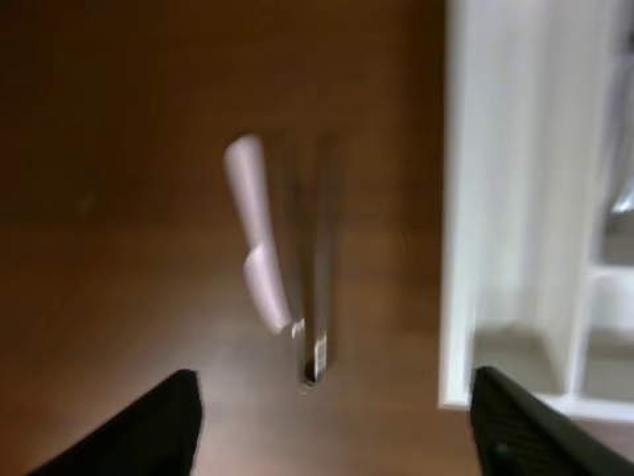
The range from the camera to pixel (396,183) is 35 cm.
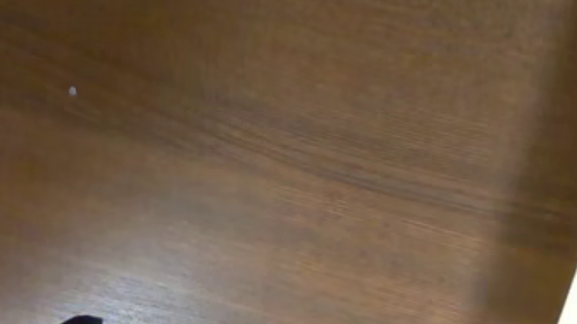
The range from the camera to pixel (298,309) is 39 cm.
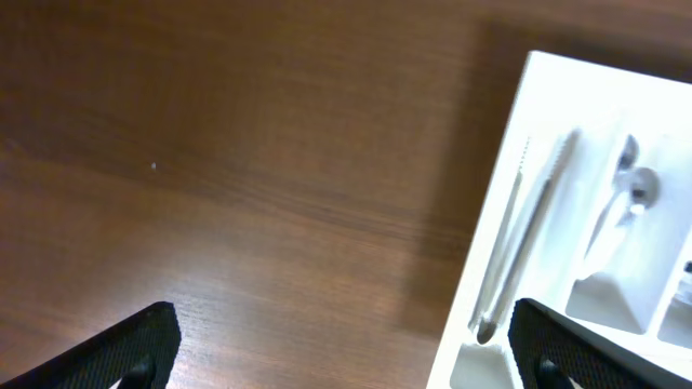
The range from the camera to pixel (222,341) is 41 cm.
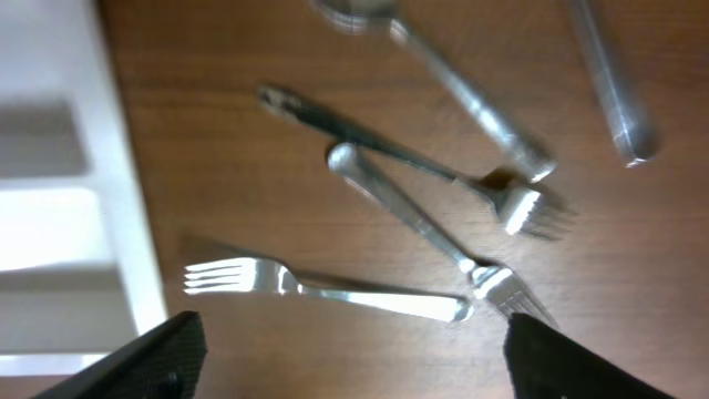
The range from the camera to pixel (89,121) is 15 cm.
